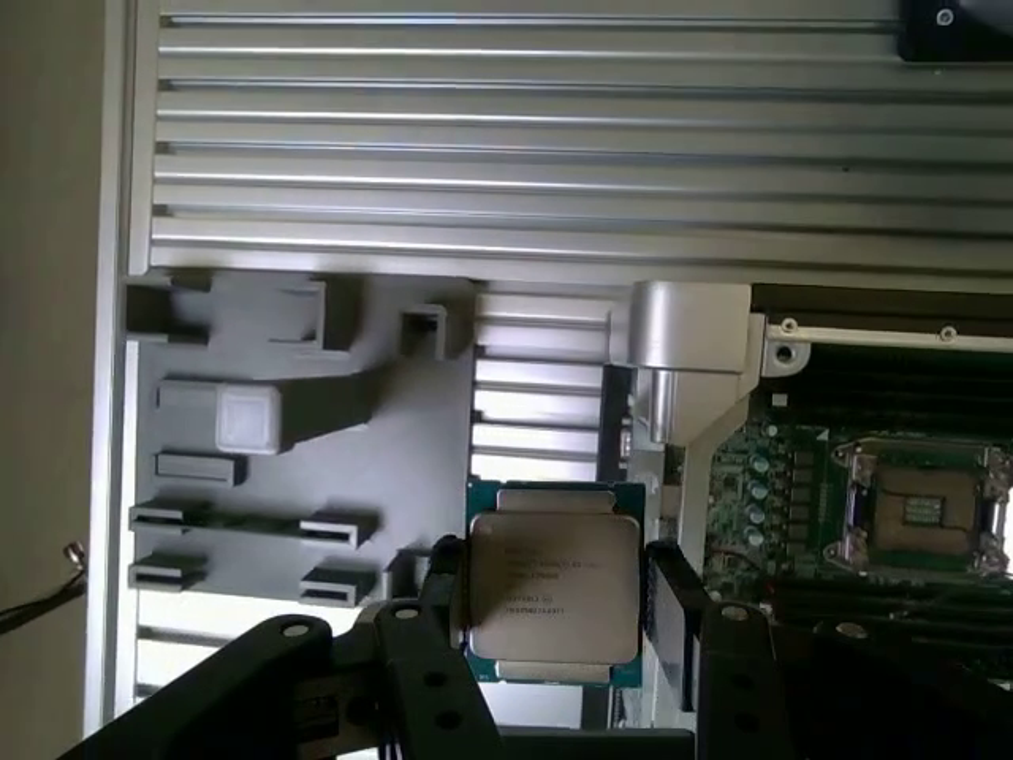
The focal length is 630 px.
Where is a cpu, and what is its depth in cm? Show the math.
Pixel: (556, 580)
Edge pixels: (552, 683), (556, 484)
Size in the image = sqrt((556 - 552)**2 + (683 - 484)**2) = 199 px
True size ~ 4.4 cm
Distance from the camera = focal length * true size / size in the image = 630 * 4.4 / 199 = 13.9 cm
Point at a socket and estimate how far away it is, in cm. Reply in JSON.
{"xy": [923, 510], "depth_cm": 33.8}
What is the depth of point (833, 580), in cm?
34.6
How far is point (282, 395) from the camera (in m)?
0.246
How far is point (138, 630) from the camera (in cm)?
40.3
